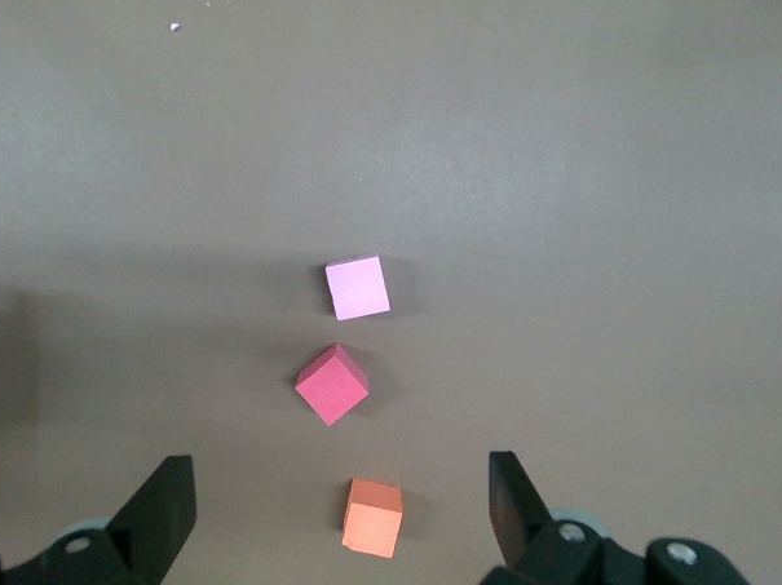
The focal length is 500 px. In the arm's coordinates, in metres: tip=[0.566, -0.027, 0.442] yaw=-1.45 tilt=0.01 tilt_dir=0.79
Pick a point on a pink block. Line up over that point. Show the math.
Pink block: pixel (354, 280)
Going straight down, the gripper lands at: (364, 292)
Offset right in the picture ≈ -0.010 m
Offset up in the picture ≈ 0.013 m
Picture right, in the arm's axes = (cos(yaw), sin(yaw)) = (cos(-1.45), sin(-1.45)) = (0.121, -0.993)
Picture up, in the arm's axes = (-sin(yaw), cos(yaw)) = (0.993, 0.121)
Move = offset right × picture right + offset up × picture up = -0.010 × (0.121, -0.993) + 0.013 × (0.993, 0.121) = (0.012, 0.012) m
Goal = tip + move = (0.566, -0.027) + (0.012, 0.012) = (0.578, -0.015) m
Distance to move = √(0.012² + 0.012²) = 0.017 m
Lined up before moving (within 0.02 m)? 0.017 < 0.02, so yes
